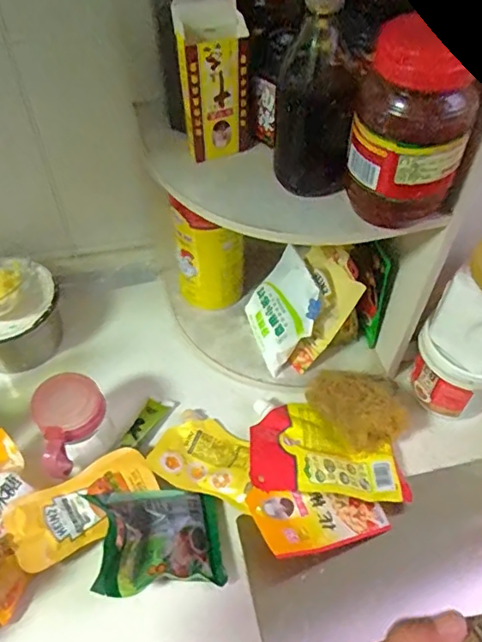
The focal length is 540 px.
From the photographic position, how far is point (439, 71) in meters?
0.41

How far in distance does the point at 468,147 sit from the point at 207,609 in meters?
0.52

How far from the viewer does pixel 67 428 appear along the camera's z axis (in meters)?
0.60

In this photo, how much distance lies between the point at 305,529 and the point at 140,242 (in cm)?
50.0

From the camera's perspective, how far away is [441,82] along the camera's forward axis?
1.347 feet

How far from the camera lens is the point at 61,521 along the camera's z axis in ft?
1.92

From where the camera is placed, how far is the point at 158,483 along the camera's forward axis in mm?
634

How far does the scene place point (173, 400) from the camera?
729 mm

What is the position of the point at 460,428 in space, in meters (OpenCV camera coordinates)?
(0.291, 0.142, 0.703)

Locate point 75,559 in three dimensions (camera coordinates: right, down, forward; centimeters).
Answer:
(-18.8, 27.1, 59.5)

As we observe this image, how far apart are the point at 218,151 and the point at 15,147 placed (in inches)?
17.02

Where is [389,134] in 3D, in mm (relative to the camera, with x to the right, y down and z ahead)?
(119, -149, 443)

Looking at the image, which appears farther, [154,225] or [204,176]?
[154,225]

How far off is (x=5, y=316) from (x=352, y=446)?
0.48 m

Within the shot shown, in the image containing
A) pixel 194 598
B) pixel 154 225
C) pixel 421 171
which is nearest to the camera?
pixel 421 171

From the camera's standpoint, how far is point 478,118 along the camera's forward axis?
1.475 ft

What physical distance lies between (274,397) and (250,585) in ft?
0.81

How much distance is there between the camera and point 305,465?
63.6 cm

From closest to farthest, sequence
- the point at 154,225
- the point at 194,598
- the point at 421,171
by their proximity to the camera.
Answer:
the point at 421,171 < the point at 194,598 < the point at 154,225

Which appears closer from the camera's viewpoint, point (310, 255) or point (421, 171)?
point (421, 171)

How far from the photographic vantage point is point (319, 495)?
62.0cm

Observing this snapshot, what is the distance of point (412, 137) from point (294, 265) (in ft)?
1.02
